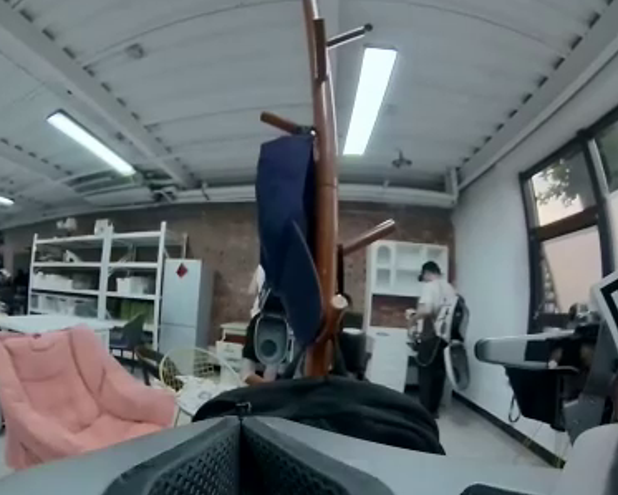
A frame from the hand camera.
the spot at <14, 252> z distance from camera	10.1ft.
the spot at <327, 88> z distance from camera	1.3ft.
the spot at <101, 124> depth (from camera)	6.5ft.
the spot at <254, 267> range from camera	11.1ft.
